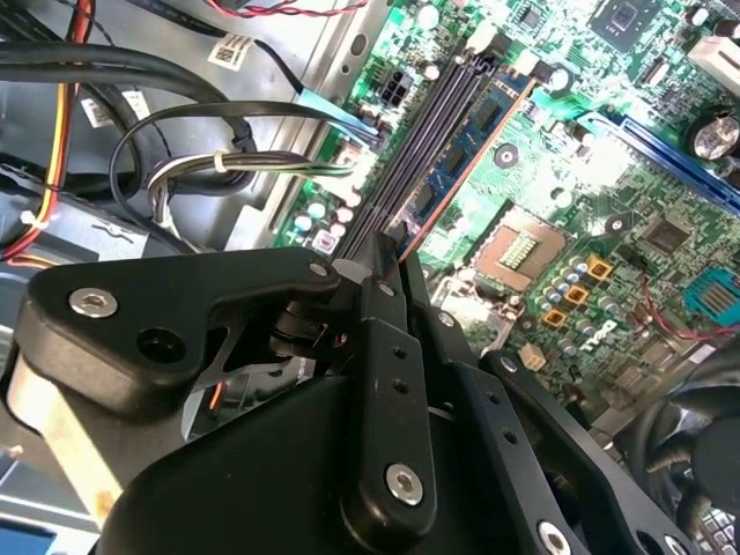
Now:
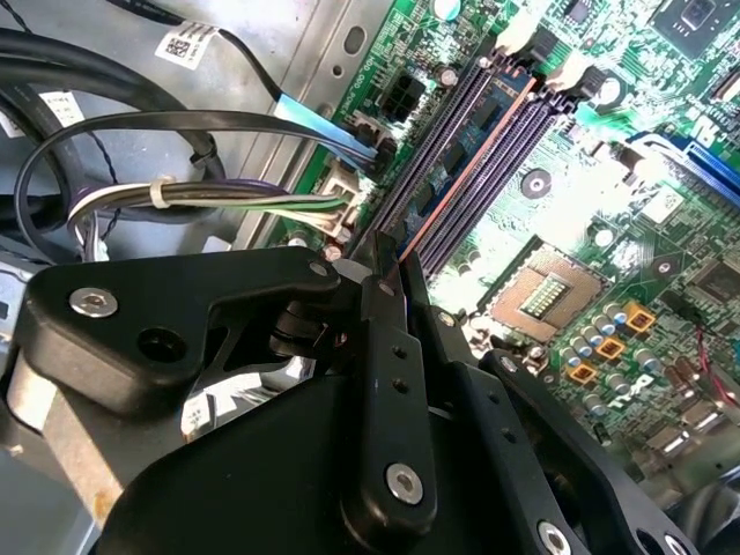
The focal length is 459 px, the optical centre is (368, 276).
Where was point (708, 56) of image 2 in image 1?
[636, 50]
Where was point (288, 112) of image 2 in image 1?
[308, 101]
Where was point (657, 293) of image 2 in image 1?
[613, 247]
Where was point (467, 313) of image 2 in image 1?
[455, 267]
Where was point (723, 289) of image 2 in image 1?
[667, 242]
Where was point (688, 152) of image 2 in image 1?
[624, 126]
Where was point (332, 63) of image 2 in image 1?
[341, 63]
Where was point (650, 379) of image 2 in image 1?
[614, 324]
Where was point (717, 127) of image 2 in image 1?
[649, 107]
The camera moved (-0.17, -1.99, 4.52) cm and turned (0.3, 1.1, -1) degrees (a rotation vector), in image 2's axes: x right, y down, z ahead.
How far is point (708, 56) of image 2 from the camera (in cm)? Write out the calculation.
In image 1: (636, 50)
Lens distortion: small
Without the rotation = (636, 50) rotated by (-0.3, -1.1, 1) degrees = (627, 60)
Disparity in x = 627 - 708 = -81 px
Pixels from centre = 627 - 368 = 259 px
Depth = (focal length · move right - pixels from centre · move ahead) / disparity = (459 · (-0.17) - 259 · 4.52) / (-81) = (-78.03 - 1170.68) / (-81) = -1248.71 / (-81) = 15.4 cm
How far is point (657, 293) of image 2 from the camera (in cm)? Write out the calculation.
In image 1: (613, 247)
Lens distortion: small
Without the rotation = (613, 247) rotated by (-0.3, -1.1, 1) degrees = (602, 254)
Disparity in x = 602 - 657 = -55 px
Pixels from centre = 602 - 368 = 234 px
Depth = (focal length · move right - pixels from centre · move ahead) / disparity = (459 · (-0.17) - 234 · 4.52) / (-55) = (-78.03 - 1057.68) / (-55) = -1135.71 / (-55) = 20.6 cm
